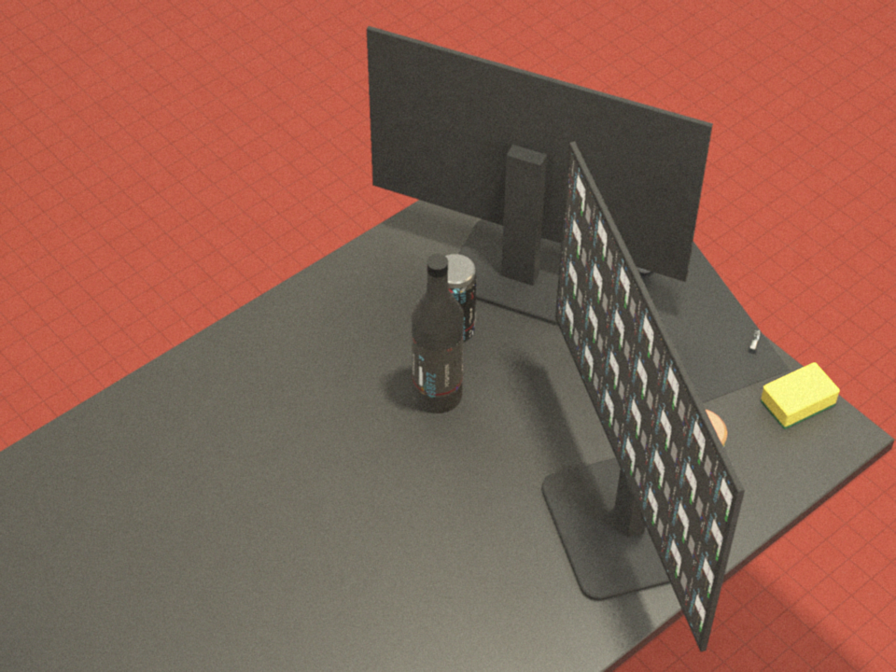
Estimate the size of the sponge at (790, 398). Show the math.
True span ≈ 10.5 cm
Edge pixels: (768, 410), (830, 380)
Span in pixels = √((830 - 768)² + (410 - 380)²) = 69 px
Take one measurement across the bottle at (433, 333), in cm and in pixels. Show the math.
True span ≈ 7.4 cm
Edge pixels: (412, 333), (463, 333)
Span in pixels = 463 - 412 = 51 px
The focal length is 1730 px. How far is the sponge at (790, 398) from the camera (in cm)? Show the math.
Distance from the camera = focal length × true span / span in pixels = 1730 × 10.5 / 69 = 263.3 cm
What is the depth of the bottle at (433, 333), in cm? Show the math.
Distance from the camera = focal length × true span / span in pixels = 1730 × 7.4 / 51 = 251.0 cm
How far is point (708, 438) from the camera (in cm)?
198.4
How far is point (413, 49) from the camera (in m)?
2.528
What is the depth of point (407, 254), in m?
2.823
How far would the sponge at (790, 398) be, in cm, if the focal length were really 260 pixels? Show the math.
Distance from the camera = focal length × true span / span in pixels = 260 × 10.5 / 69 = 39.6 cm
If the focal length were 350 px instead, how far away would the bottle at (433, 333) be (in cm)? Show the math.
Distance from the camera = focal length × true span / span in pixels = 350 × 7.4 / 51 = 50.8 cm
